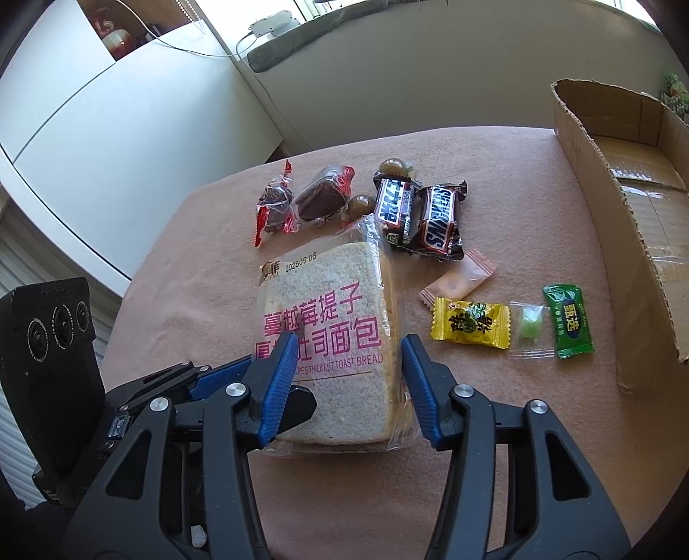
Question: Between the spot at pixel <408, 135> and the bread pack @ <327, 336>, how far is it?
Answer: 10.1 inches

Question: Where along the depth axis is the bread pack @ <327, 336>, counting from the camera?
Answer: 4.5 inches

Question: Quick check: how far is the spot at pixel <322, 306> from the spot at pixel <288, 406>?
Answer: 1.9 inches

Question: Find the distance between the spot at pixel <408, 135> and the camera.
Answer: 10.8 inches

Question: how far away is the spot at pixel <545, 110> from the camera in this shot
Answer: 16.5 inches

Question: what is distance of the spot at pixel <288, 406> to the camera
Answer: 3.9 inches

